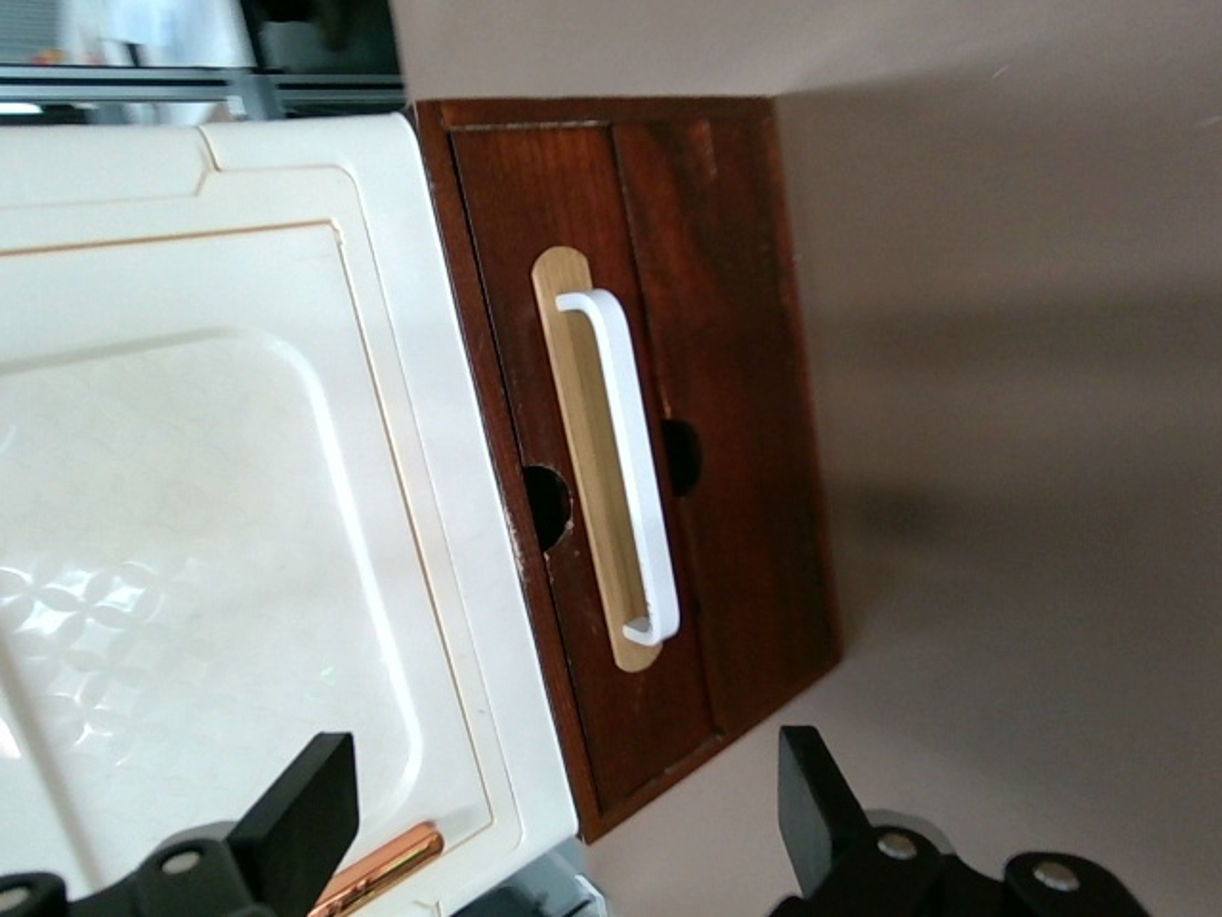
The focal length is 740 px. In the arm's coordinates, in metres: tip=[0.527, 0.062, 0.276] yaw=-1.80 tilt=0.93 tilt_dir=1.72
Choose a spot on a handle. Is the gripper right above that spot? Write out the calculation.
Handle: at (631, 461)
Where the gripper would land: (1079, 404)
Offset right in the image ≈ -0.119 m
Offset up in the image ≈ -0.023 m
Image right, in the arm's axes = (cos(yaw), sin(yaw)) = (cos(-1.80), sin(-1.80)) = (-0.227, -0.974)
Image up, in the arm's axes = (-sin(yaw), cos(yaw)) = (0.974, -0.227)
Move = offset right × image right + offset up × image up = -0.119 × (-0.227, -0.974) + (-0.023) × (0.974, -0.227) = (0.005, 0.121) m
Goal = tip + move = (0.527, 0.062) + (0.005, 0.121) = (0.532, 0.183) m
Length of the move = √(0.005² + 0.121²) = 0.121 m
Lined up (within 0.02 m)? 0.121 ≥ 0.02, so no
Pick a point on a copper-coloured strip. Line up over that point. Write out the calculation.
Copper-coloured strip: at (373, 870)
Where the gripper would land: (1079, 404)
Offset right in the image ≈ -0.114 m
Offset up in the image ≈ -0.162 m
Image right, in the arm's axes = (cos(yaw), sin(yaw)) = (cos(-1.80), sin(-1.80)) = (-0.227, -0.974)
Image up, in the arm's axes = (-sin(yaw), cos(yaw)) = (0.974, -0.227)
Move = offset right × image right + offset up × image up = -0.114 × (-0.227, -0.974) + (-0.162) × (0.974, -0.227) = (-0.132, 0.148) m
Goal = tip + move = (0.527, 0.062) + (-0.132, 0.148) = (0.395, 0.210) m
Length of the move = √((-0.132)² + 0.148²) = 0.198 m
Lined up already (within 0.02 m)? 0.198 ≥ 0.02, so no
